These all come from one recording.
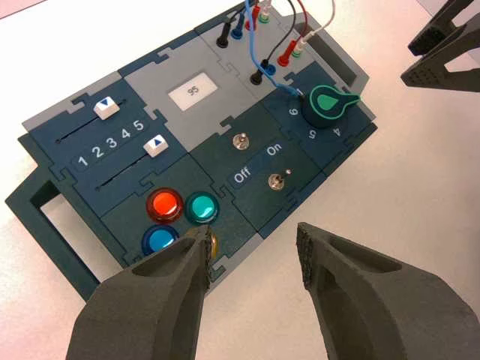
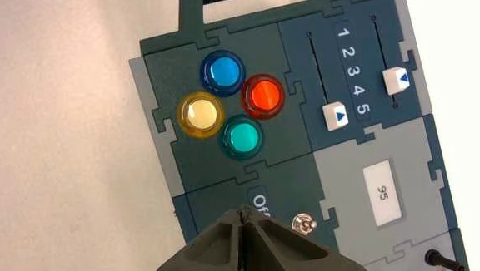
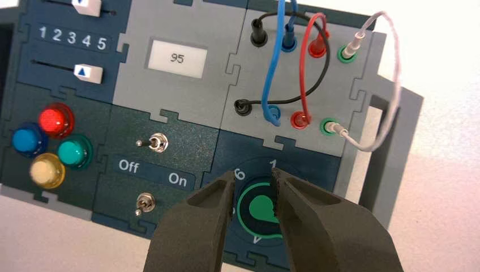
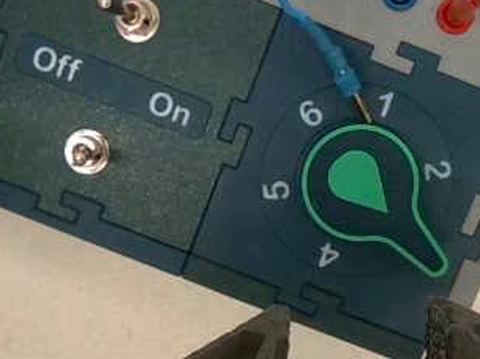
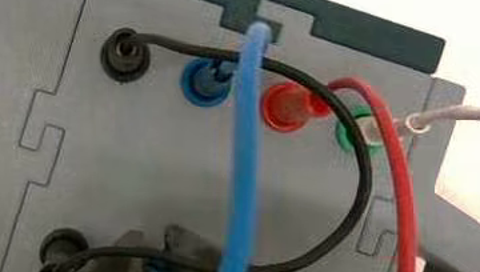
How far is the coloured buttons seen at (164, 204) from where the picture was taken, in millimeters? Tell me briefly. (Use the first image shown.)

It's 279 mm away.

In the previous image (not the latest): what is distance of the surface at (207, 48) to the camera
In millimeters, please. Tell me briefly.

It's about 256 mm away.

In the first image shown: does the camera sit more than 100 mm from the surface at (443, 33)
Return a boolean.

true

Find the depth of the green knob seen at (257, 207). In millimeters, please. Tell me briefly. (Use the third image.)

The depth is 174 mm.

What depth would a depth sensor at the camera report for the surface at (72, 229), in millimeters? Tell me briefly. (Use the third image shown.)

The depth is 223 mm.

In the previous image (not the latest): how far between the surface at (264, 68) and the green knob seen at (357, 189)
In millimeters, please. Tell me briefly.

I get 59 mm.

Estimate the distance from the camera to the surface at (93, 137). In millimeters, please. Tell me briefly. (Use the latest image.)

I'd say 151 mm.

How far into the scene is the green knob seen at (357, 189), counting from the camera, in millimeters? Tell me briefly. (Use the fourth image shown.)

Roughly 230 mm.

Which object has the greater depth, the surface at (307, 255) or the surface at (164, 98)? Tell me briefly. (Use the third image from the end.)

The surface at (164, 98) is more distant.

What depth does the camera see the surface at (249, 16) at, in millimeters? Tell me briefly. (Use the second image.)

Close to 258 mm.

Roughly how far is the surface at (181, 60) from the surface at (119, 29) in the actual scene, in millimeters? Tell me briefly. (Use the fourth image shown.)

I'd say 25 mm.

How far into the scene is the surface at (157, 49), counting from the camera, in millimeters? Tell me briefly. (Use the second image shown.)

Maybe 242 mm.

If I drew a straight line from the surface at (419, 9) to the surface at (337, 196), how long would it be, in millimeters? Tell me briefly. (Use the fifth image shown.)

Close to 59 mm.

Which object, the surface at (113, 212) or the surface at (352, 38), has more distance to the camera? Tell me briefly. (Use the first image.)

The surface at (352, 38) sits farther back.

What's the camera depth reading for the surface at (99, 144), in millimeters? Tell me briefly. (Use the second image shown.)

Estimated at 312 mm.

